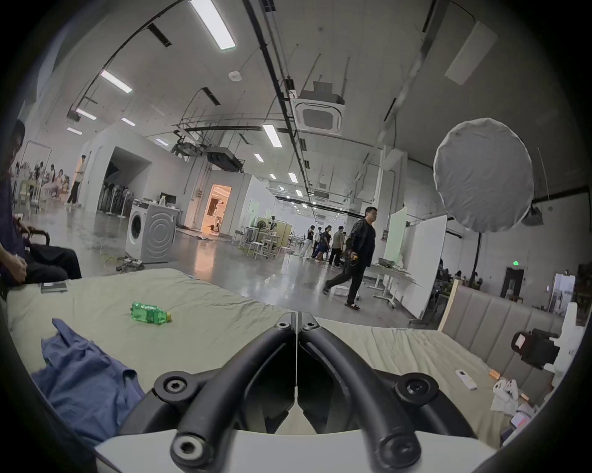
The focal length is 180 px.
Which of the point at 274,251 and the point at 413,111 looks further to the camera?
the point at 274,251

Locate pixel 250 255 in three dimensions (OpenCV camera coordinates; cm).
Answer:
(-143.6, 56.3, 534.3)

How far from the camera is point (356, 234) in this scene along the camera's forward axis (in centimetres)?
266.9

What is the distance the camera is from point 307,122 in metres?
3.19

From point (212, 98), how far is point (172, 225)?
5632 mm

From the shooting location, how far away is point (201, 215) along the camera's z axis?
7.07 m

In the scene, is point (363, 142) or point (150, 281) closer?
point (150, 281)

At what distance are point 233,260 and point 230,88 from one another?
18.256 ft

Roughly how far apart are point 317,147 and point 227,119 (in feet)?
13.15

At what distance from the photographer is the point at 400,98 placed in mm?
2450

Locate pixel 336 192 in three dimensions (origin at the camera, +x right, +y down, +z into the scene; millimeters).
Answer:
(1887, -2093, 7997)

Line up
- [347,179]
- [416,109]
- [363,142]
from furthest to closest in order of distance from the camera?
[347,179] → [363,142] → [416,109]

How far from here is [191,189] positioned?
6.56 meters

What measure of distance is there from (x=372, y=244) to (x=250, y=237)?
15.748 ft

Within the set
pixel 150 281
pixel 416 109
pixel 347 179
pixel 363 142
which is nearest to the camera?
pixel 150 281

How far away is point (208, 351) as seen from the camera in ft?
1.43

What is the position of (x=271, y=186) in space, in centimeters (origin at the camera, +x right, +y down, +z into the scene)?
(-118.4, -245.9, 823.0)

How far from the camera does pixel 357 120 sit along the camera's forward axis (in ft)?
15.48

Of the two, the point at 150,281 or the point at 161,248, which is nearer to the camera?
the point at 150,281

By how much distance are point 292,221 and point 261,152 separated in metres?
3.61

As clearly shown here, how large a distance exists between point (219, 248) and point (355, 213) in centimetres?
576.5

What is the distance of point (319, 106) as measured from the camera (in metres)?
2.60

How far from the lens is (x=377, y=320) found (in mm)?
2186
